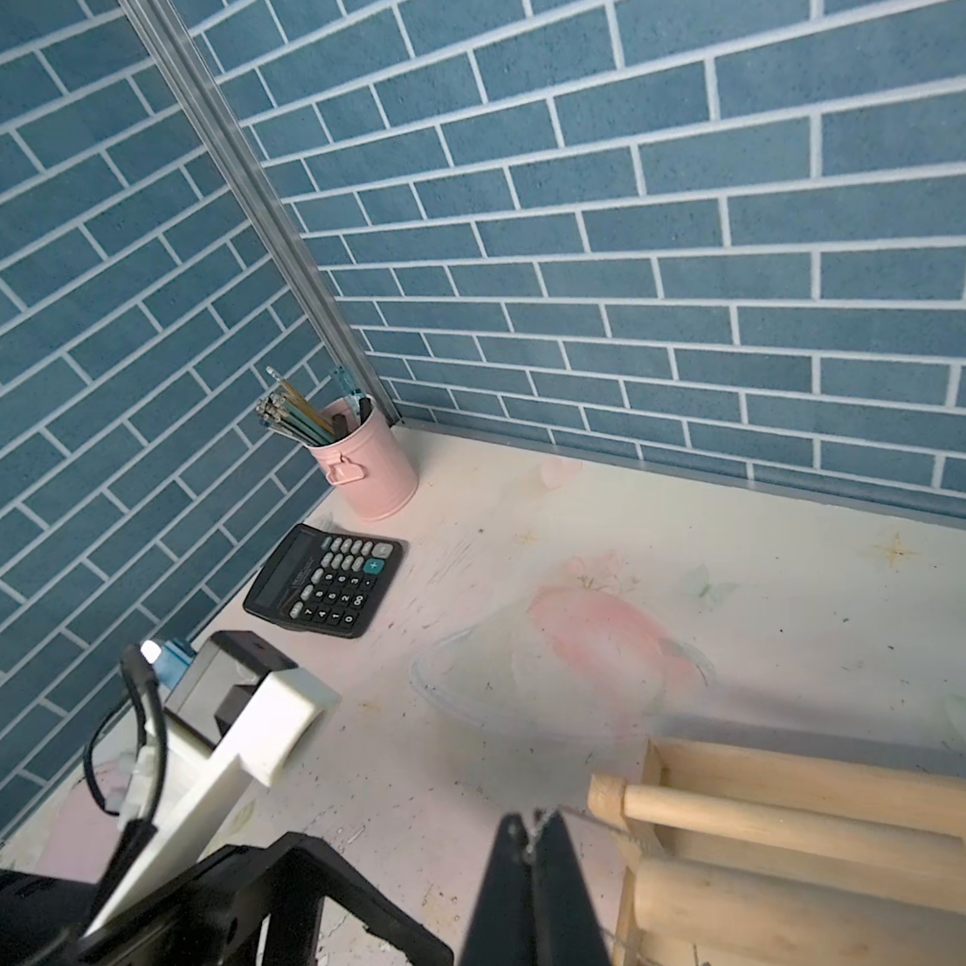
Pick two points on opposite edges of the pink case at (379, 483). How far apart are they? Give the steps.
Actual span: about 10.9 cm
Edges: (347, 436), (397, 510)
Apparent span = sqrt((397 - 347)^2 + (510 - 436)^2) = 89 px
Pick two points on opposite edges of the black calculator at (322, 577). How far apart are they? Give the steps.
Actual span: about 11.4 cm
Edges: (313, 631), (331, 533)
Apparent span = sqrt((331 - 313)^2 + (631 - 533)^2) = 100 px
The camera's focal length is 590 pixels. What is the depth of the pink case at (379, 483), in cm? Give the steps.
Distance = focal length * actual span / apparent span = 590 * 10.9 / 89 = 72.3 cm
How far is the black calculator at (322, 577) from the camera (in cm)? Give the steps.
Distance = focal length * actual span / apparent span = 590 * 11.4 / 100 = 67.3 cm
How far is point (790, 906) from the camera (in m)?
0.15
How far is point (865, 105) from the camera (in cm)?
34.8
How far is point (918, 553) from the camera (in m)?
0.47
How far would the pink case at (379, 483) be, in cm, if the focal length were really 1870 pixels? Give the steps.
Distance = focal length * actual span / apparent span = 1870 * 10.9 / 89 = 229.0 cm
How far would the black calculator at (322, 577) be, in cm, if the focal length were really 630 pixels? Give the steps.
Distance = focal length * actual span / apparent span = 630 * 11.4 / 100 = 71.8 cm
